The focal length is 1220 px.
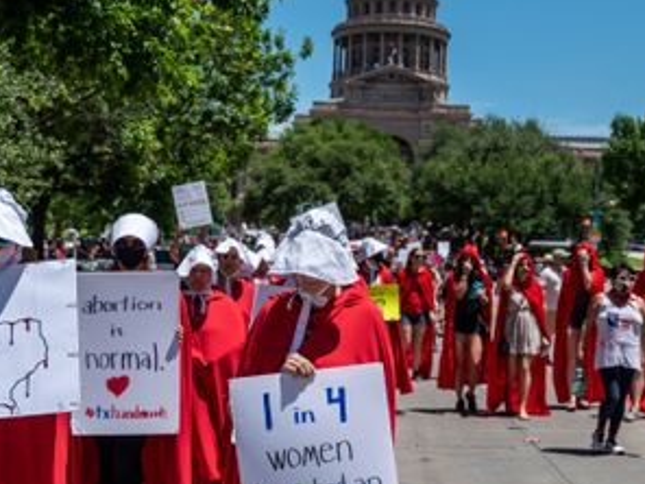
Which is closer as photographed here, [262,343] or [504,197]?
[262,343]

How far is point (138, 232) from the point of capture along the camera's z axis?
711 cm

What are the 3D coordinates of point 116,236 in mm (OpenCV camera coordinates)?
(-1214, -32, 7147)

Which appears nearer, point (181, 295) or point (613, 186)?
point (181, 295)

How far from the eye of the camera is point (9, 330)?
516 centimetres

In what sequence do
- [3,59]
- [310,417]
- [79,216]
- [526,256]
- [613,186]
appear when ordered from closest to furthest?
[310,417] < [526,256] < [3,59] < [79,216] < [613,186]

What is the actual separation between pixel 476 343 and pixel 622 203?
206ft

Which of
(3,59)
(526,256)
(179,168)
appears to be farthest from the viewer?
(179,168)

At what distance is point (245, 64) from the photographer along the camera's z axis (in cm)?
3135

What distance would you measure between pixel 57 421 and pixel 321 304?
4.19 feet

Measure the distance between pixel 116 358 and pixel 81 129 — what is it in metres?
23.2

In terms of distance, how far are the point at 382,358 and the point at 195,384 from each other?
308 centimetres

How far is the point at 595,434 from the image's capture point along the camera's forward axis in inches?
451

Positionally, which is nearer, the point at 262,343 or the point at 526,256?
the point at 262,343

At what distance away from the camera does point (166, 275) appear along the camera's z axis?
6793mm

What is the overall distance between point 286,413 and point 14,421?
120cm

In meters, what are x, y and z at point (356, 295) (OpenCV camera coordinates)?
(0.14, 0.22, 5.06)

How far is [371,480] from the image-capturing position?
4.84 m

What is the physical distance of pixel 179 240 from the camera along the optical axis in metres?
22.3

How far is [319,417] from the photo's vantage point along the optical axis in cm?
483

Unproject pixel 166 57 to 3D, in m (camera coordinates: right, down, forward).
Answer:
(-1.39, -1.63, 10.88)

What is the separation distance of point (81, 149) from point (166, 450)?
24.9 metres

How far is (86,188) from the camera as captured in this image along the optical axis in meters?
34.7
